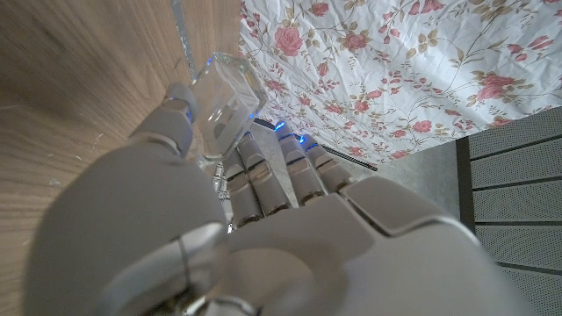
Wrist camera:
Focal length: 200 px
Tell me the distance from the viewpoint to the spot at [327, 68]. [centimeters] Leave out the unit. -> 58.6
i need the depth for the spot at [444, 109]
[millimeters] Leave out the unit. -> 597
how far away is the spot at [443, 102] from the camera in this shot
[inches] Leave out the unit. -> 22.5
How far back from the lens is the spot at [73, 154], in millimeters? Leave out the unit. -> 162
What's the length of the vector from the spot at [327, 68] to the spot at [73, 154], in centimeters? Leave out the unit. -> 58.9
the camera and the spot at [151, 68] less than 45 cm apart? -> yes
